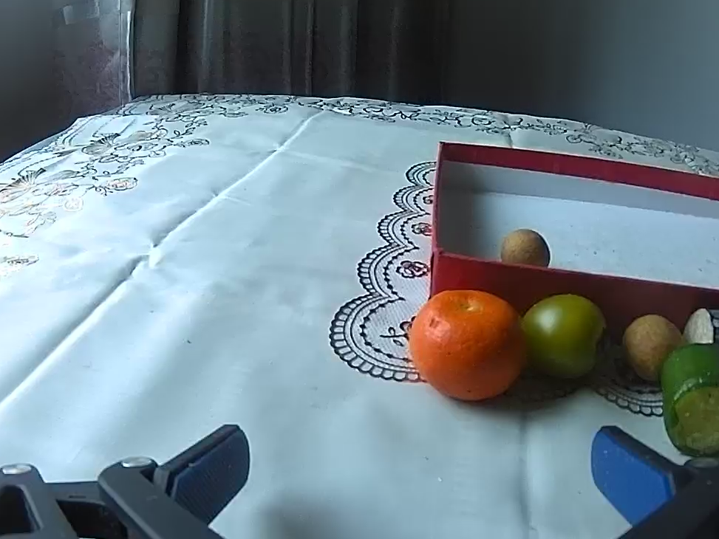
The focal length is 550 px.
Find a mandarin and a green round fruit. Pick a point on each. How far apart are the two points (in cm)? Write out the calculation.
Mandarin: pixel (468, 348), depth ~ 19.4 cm
Green round fruit: pixel (562, 328), depth ~ 20.9 cm
Difference in the image plane ~ 3.9 cm
Depth difference = 20.9 - 19.4 = 1.5 cm
Straight-line distance = sqrt(difference in the image plane**2 + depth difference**2) = sqrt(3.9**2 + 1.5**2) = 4.2 cm
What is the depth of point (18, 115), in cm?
63.5
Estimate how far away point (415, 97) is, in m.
1.317
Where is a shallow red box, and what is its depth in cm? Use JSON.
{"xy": [641, 238], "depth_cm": 34.9}
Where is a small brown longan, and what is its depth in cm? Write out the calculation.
Position in the image: (521, 244)
Opposite edges: (501, 244), (548, 249)
Apparent size = sqrt((548 - 501)**2 + (249 - 244)**2) = 47 px
Physical size ~ 2.4 cm
Depth = focal length * physical size / apparent size = 550 * 2.4 / 47 = 28.1 cm
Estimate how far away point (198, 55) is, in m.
0.695
